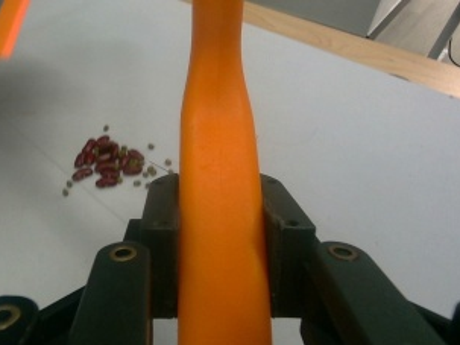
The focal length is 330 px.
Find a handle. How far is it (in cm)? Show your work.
Position in the image: (219, 137)
Edges: (179, 182), (260, 182)
Apparent size = 260 - 179 = 81 px
True size: about 2.2 cm
Depth = focal length * true size / apparent size = 330 * 2.2 / 81 = 9.0 cm
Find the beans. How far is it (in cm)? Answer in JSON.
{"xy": [110, 163], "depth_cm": 26.3}
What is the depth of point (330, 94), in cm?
31.5
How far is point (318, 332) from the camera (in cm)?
7.1
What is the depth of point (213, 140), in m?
0.096
